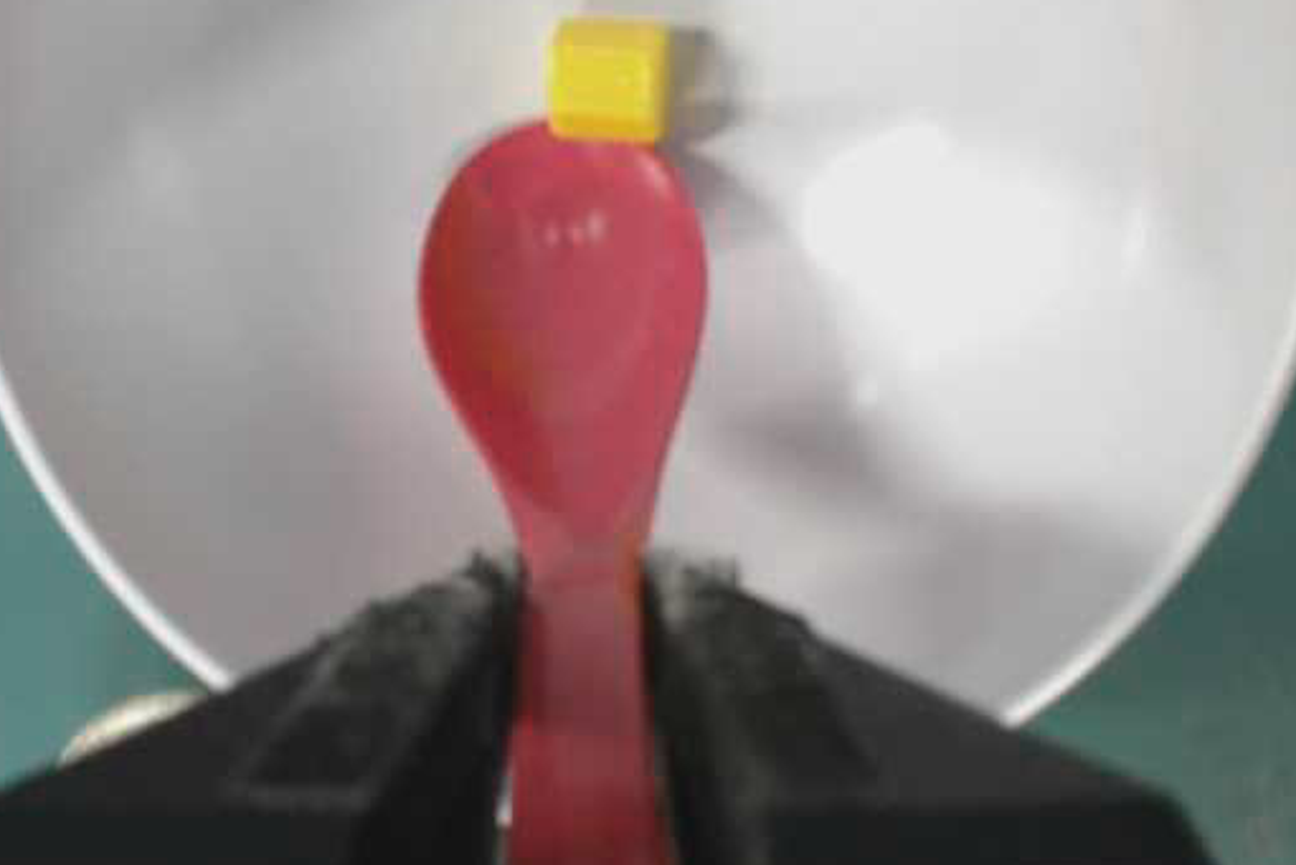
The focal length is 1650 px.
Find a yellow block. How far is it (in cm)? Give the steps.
Pixel: (607, 77)
Endpoints: (606, 140), (616, 18)
Apparent size = sqrt((616 - 606)**2 + (140 - 18)**2) = 122 px
Actual size ~ 1.5 cm
Distance from the camera = focal length * actual size / apparent size = 1650 * 1.5 / 122 = 20.3 cm
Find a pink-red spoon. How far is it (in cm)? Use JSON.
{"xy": [564, 341], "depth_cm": 17.8}
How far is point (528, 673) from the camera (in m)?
0.133
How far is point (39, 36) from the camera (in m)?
0.185
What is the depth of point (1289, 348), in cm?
16.0
